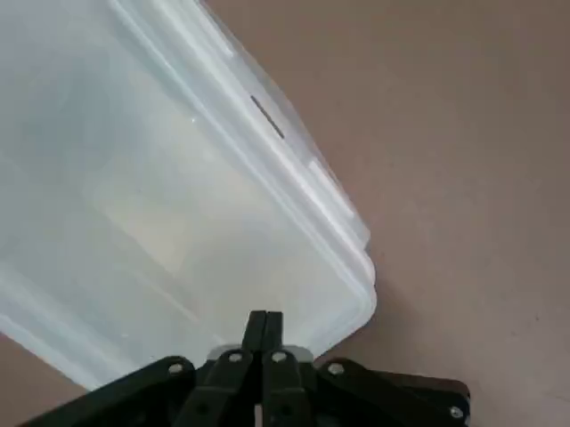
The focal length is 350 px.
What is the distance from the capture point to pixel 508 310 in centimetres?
34.9

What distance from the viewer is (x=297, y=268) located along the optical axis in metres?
0.29

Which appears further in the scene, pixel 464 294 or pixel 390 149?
pixel 464 294

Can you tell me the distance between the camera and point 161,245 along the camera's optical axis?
0.910 ft

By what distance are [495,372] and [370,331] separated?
0.541 ft

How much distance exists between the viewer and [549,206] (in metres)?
0.31

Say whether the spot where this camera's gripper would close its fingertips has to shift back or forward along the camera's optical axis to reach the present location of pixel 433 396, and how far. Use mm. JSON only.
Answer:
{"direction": "forward", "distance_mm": 29}

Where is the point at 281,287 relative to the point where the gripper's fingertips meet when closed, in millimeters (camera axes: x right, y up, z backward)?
(4, -8, -136)

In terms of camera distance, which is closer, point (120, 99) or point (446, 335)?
point (120, 99)

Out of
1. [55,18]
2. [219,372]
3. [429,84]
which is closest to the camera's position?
[219,372]

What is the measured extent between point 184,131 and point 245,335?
172 millimetres

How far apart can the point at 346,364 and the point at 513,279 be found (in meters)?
0.31

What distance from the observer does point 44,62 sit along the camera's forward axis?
22.6 centimetres

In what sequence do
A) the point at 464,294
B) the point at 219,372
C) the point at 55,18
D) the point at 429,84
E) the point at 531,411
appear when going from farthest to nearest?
the point at 531,411, the point at 464,294, the point at 429,84, the point at 55,18, the point at 219,372

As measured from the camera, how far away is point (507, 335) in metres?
0.36

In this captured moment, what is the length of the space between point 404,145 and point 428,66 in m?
0.06

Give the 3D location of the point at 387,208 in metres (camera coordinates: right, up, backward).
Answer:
(0.087, 0.008, -0.295)

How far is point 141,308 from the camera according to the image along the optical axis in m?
0.29

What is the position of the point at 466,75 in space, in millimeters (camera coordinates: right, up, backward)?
(139, 111, -265)

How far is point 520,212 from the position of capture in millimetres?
312

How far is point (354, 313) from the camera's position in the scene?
0.30 m

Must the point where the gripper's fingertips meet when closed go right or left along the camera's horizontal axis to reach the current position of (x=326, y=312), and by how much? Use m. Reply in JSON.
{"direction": "right", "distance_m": 0.043}

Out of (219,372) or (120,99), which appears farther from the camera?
(120,99)

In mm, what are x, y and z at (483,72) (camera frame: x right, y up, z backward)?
(152, 113, -266)

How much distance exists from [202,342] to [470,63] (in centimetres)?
31.8

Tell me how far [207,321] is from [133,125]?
0.17 m

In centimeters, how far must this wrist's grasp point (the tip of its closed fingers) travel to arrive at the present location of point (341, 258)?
6.4
